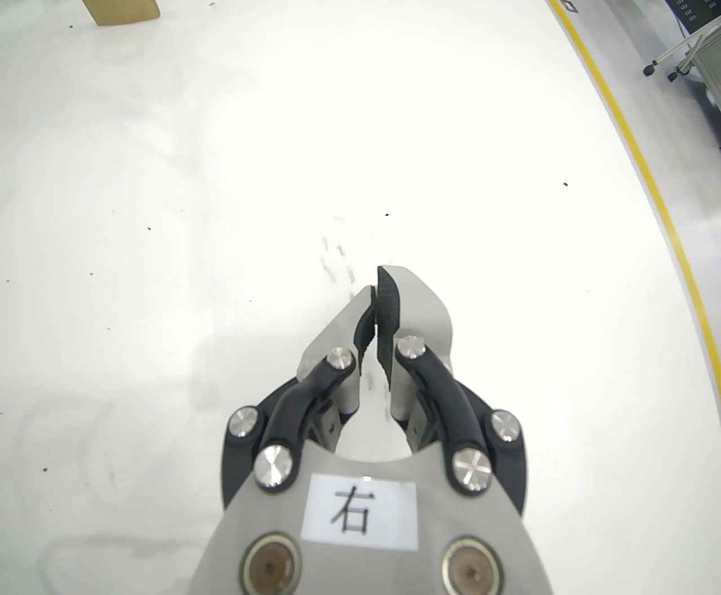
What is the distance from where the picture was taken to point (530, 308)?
0.177 meters

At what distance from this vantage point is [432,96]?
0.656 ft

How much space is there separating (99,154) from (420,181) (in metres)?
0.203

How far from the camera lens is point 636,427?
175 millimetres

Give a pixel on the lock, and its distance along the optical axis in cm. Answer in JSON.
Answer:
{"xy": [120, 10], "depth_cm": 16.0}

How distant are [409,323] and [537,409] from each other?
0.133 meters

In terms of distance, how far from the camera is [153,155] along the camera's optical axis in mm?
158

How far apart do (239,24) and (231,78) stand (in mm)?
54

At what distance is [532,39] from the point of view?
240 mm

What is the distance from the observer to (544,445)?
0.521ft

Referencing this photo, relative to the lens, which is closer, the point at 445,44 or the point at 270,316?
the point at 270,316

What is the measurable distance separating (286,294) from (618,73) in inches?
96.57

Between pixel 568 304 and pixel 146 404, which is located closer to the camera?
pixel 146 404

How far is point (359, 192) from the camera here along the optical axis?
0.172 metres

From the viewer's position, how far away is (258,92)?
17.8 centimetres

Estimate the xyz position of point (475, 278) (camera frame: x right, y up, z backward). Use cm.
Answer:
(7.2, 0.3, -17.3)

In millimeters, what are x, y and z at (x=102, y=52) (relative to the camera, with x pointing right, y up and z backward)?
(-186, 163, -167)
